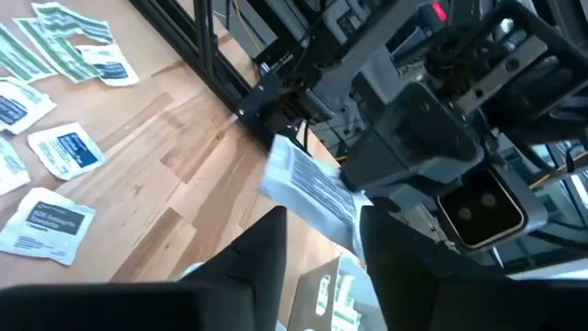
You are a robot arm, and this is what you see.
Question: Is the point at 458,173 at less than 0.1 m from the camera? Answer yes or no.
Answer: no

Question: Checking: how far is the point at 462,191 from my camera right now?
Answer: approximately 0.206 m

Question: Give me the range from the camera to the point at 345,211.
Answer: approximately 0.132 m

